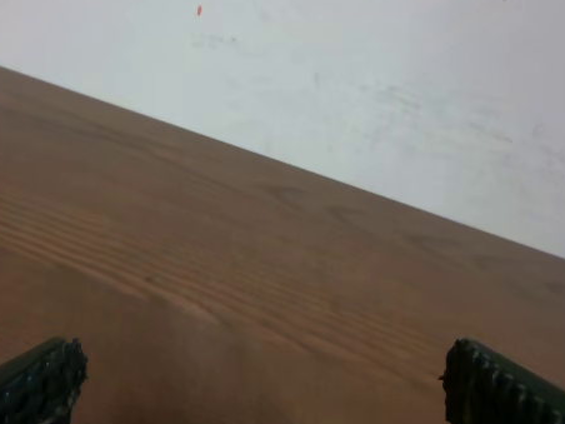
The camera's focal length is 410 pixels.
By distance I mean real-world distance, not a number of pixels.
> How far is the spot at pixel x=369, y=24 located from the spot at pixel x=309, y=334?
Around 400 millimetres.
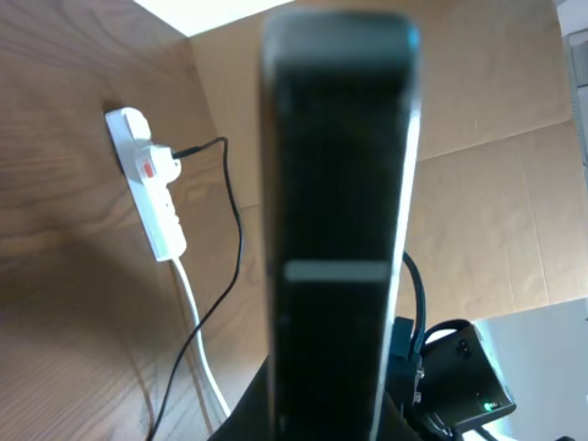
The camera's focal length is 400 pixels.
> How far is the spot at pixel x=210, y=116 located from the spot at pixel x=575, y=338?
Around 3817 millimetres.
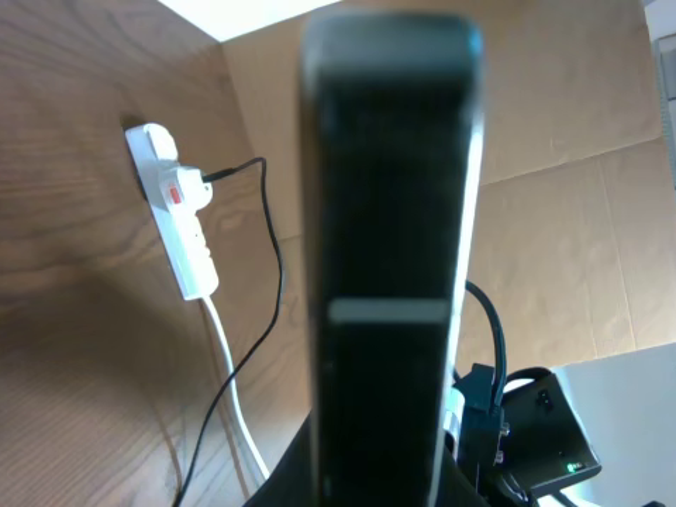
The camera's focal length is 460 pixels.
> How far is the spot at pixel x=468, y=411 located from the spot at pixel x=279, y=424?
Around 596 millimetres.
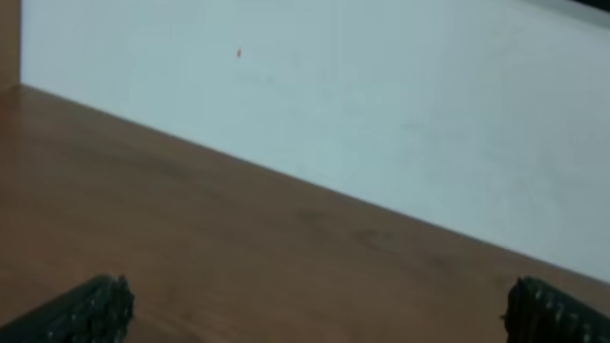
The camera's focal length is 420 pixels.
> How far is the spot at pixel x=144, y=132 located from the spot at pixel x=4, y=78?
Around 233 millimetres.
